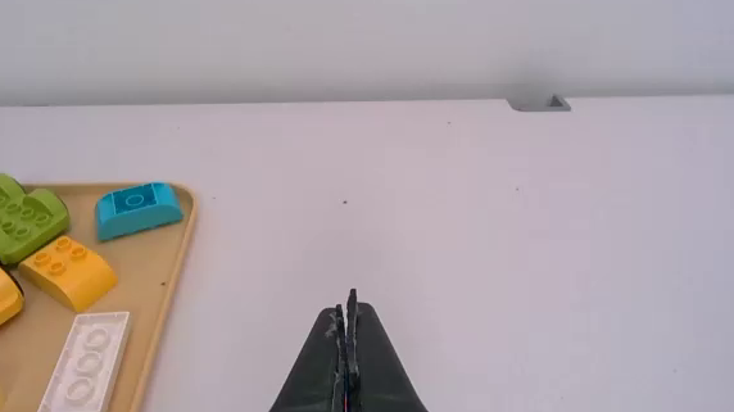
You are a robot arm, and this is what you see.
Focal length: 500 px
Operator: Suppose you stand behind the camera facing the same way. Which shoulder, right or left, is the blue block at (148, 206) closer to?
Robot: Left
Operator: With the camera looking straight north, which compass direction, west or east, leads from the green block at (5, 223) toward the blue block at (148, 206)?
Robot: East
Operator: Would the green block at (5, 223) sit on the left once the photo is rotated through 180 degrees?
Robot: No
